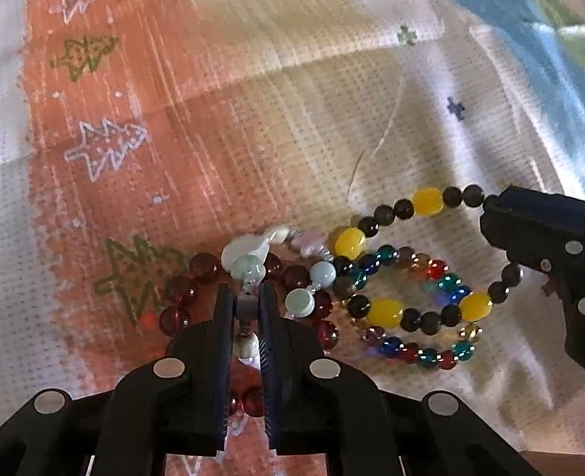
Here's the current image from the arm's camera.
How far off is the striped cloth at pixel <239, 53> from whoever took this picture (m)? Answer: 0.189
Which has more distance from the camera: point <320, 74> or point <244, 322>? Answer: point <320, 74>
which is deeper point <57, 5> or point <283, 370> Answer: point <57, 5>
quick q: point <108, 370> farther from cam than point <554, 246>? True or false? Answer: True.
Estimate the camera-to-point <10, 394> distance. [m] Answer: 0.118
